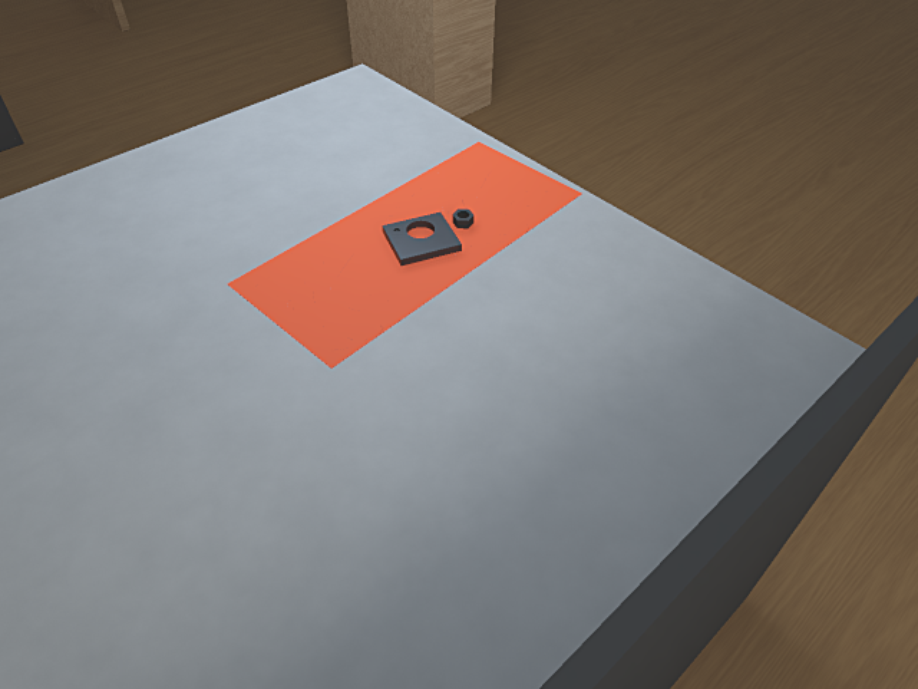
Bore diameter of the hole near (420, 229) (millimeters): 38
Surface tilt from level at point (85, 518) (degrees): 0
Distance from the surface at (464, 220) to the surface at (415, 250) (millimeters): 87
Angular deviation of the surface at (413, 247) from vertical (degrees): 89
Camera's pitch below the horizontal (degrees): 47
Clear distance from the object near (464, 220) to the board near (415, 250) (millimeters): 11
